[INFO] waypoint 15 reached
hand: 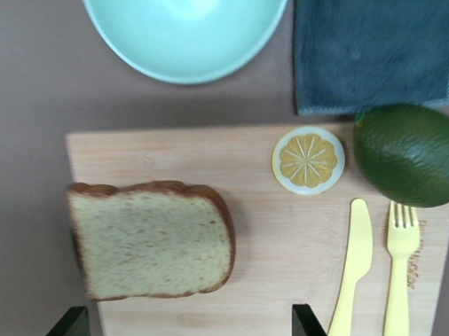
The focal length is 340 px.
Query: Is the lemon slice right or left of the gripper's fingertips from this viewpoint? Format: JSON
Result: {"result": "right"}
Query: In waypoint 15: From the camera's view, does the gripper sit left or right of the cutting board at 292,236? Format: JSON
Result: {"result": "left"}
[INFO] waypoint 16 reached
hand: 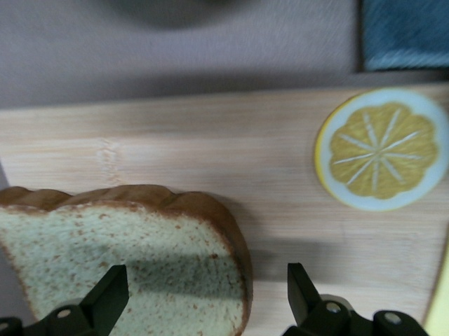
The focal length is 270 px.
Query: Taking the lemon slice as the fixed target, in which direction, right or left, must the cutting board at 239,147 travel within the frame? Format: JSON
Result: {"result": "right"}
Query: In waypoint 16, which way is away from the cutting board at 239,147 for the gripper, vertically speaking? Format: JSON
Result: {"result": "down"}
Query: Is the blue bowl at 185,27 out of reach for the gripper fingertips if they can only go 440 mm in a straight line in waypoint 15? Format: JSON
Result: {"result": false}
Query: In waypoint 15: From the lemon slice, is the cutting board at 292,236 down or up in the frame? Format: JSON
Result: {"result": "down"}
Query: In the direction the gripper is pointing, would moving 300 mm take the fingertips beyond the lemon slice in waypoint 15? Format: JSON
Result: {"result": true}
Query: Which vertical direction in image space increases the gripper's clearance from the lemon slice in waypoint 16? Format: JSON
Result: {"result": "down"}
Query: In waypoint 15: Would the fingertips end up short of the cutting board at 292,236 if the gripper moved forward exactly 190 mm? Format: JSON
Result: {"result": false}
